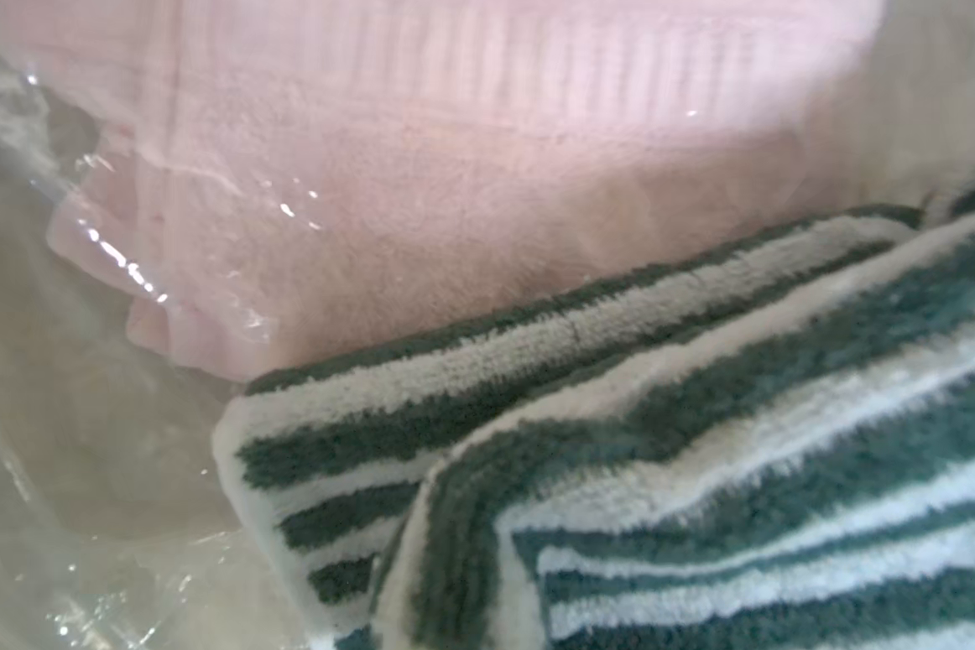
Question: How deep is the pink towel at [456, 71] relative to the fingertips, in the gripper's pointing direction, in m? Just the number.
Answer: 0.063

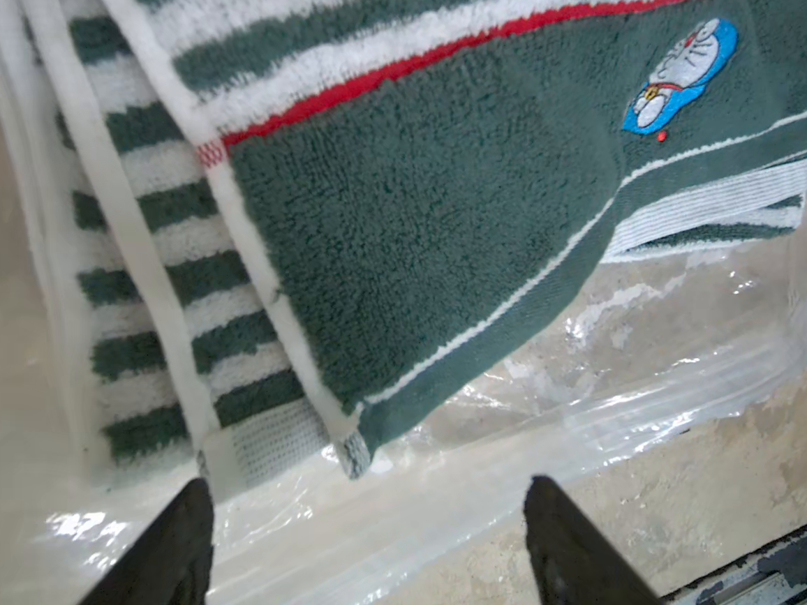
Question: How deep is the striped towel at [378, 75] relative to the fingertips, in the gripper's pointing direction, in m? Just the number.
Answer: 0.049

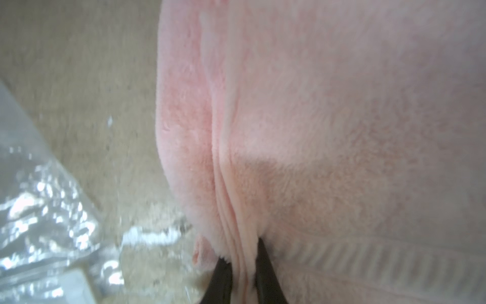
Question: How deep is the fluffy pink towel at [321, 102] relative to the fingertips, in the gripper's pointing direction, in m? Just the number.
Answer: 0.025

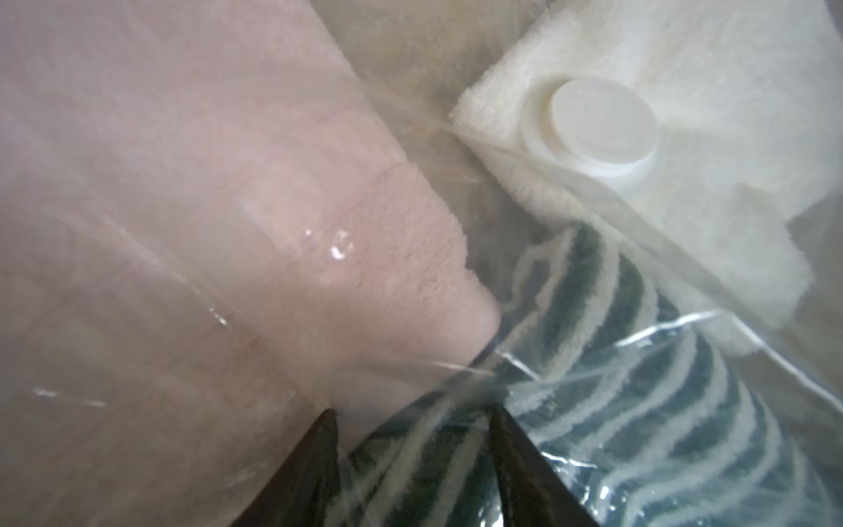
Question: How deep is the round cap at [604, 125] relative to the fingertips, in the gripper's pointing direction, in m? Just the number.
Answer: 0.053

